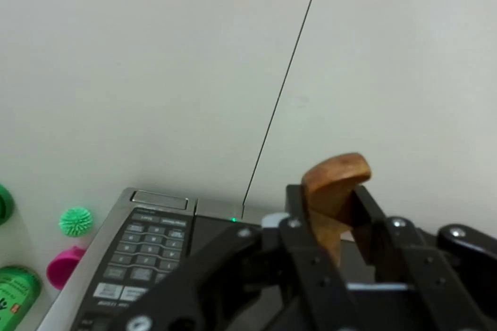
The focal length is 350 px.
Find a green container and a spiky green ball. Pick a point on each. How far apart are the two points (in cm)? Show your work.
Green container: at (2, 301), depth ≈ 43.3 cm
Spiky green ball: at (76, 221), depth ≈ 44.5 cm
Offset across the image ≈ 13.0 cm
Depth offset = 44.5 - 43.3 = 1.2 cm
Total distance = sqrt(offset across the image^2 + depth offset^2) = sqrt(13.0^2 + 1.2^2) = 13.1 cm
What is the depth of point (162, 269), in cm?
30.7
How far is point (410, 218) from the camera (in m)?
0.527
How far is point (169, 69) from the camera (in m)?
0.409
